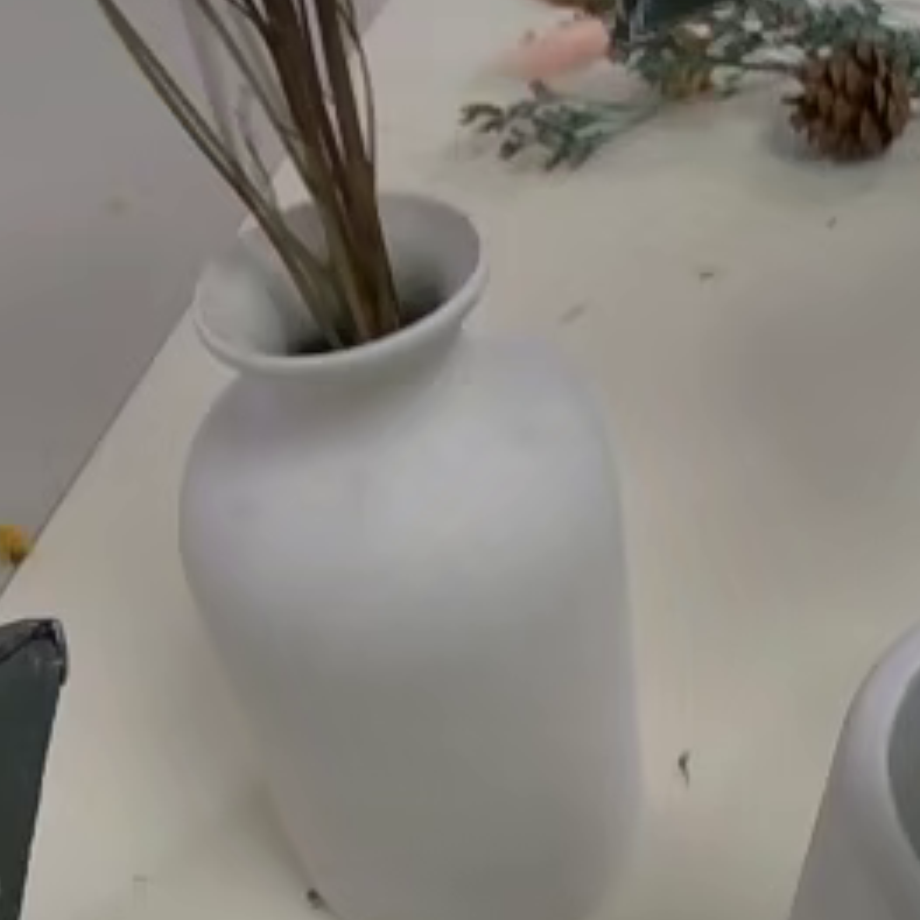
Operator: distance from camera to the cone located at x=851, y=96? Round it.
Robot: about 0.45 m
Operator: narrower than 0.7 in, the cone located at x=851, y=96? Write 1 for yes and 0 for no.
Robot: 0
